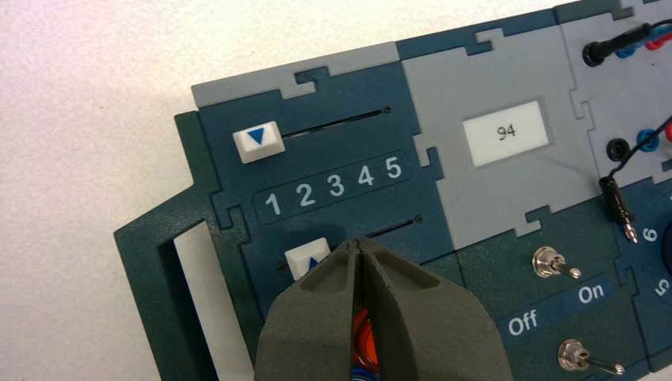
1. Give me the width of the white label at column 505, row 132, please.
~0.024 m
